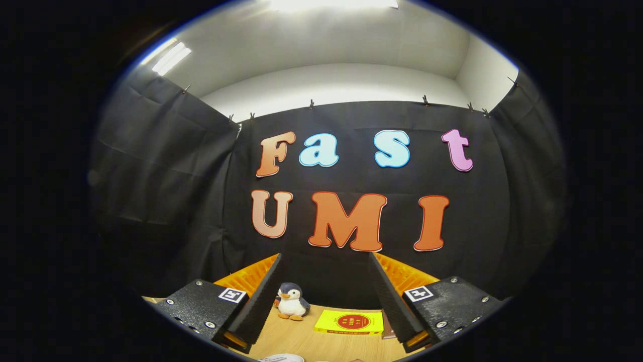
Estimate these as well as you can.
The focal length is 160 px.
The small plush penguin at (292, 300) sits 492 millimetres from the camera.
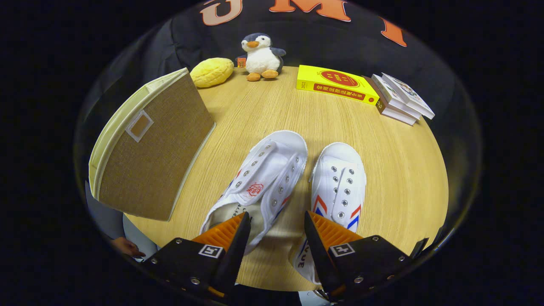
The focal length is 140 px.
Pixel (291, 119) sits 301 millimetres from the camera.
